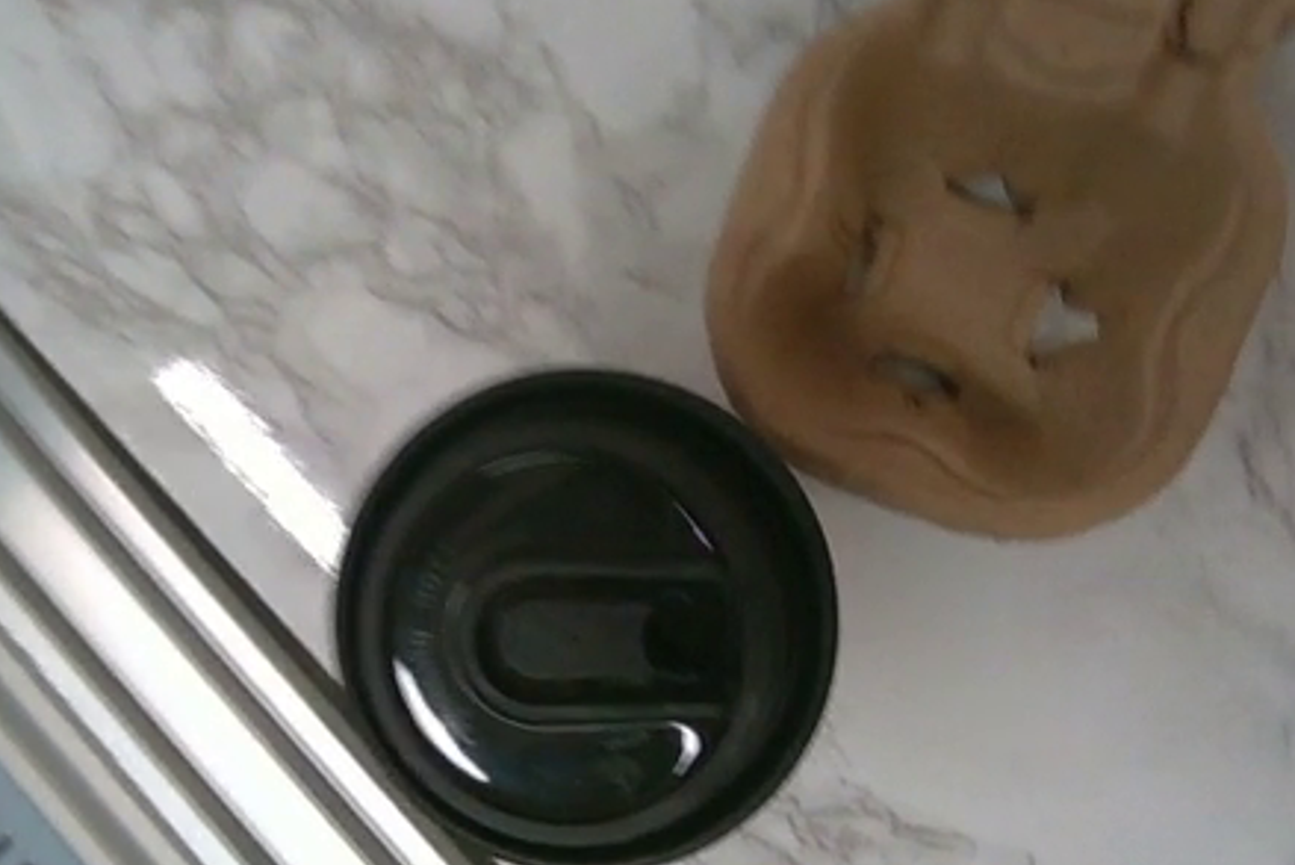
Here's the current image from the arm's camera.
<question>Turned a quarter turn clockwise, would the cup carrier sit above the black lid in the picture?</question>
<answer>no</answer>
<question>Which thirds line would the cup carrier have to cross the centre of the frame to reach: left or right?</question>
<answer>left</answer>
